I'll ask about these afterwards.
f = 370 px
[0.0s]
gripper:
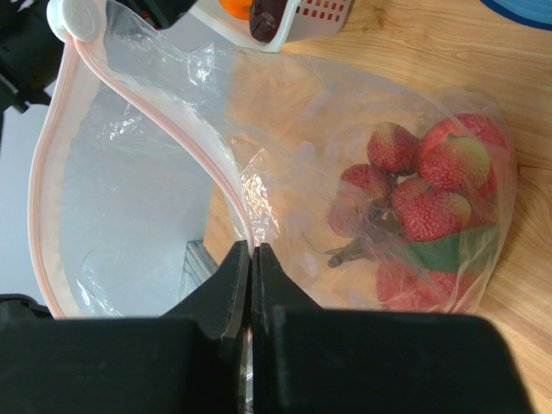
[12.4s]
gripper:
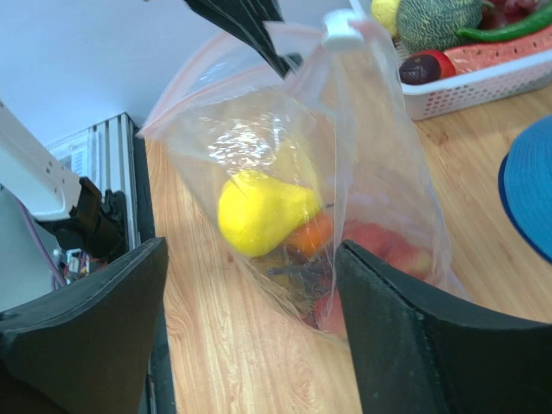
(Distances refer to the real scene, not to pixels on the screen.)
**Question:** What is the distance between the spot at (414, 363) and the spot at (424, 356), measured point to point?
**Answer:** Approximately 0.2 inches.

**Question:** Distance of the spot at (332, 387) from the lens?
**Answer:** Approximately 16.9 inches.

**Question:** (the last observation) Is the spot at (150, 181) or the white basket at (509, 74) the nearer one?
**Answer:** The white basket at (509, 74).

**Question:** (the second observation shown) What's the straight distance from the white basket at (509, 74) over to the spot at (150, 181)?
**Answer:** Approximately 22.2 inches.

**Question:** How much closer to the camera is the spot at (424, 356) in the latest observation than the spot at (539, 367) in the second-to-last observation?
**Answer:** 8.5 inches.

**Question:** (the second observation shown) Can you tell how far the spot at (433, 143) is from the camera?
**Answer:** Approximately 21.8 inches.

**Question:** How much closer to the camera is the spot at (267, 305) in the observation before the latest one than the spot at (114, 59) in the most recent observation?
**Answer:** 22.9 inches.

